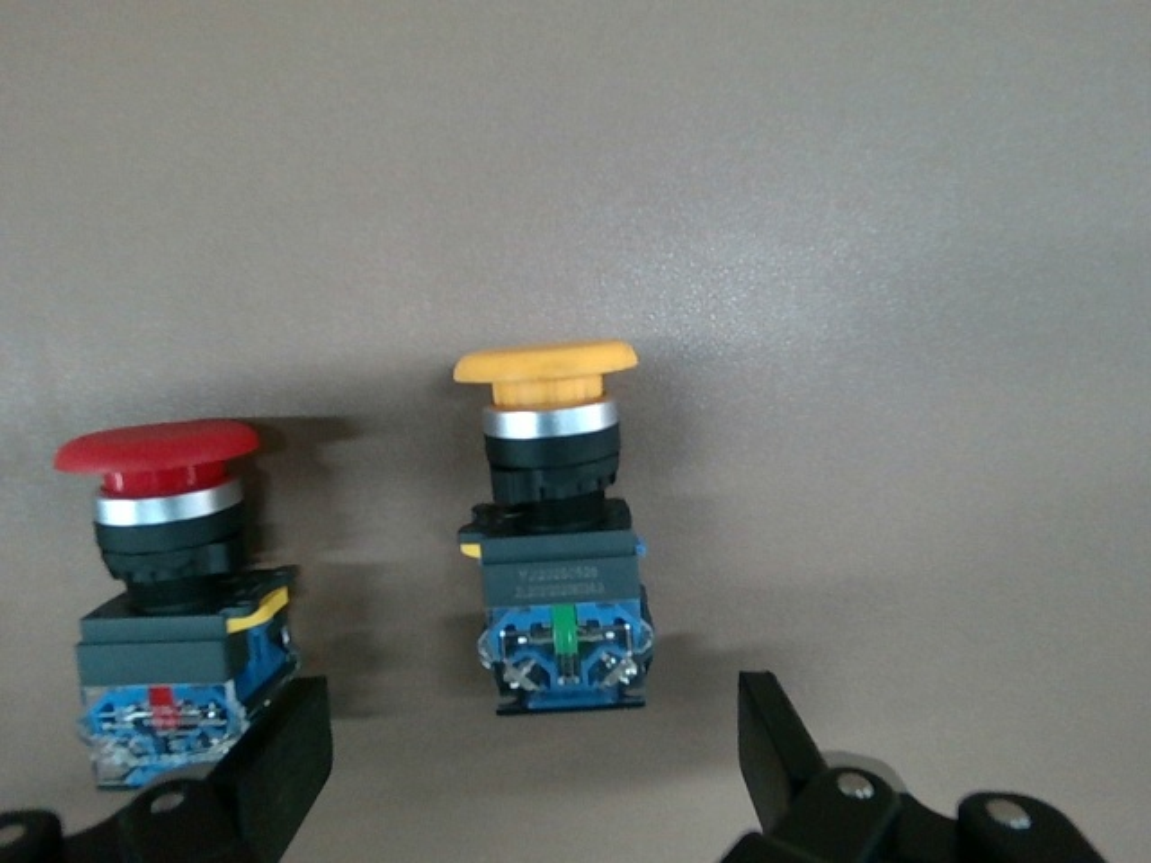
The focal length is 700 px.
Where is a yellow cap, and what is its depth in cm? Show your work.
Location: (533, 376)
Opposite edges: (458, 382), (617, 371)
Size in pixels = √((617 - 458)² + (382 - 371)²) = 159 px
Physical size ≈ 3.3 cm
Depth = focal length × physical size / size in pixels = 700 × 3.3 / 159 = 14.5 cm
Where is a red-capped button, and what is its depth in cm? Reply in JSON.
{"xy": [157, 459], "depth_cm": 14.0}
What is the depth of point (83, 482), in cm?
17.2
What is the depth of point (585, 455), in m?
0.144
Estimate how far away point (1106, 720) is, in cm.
17.6
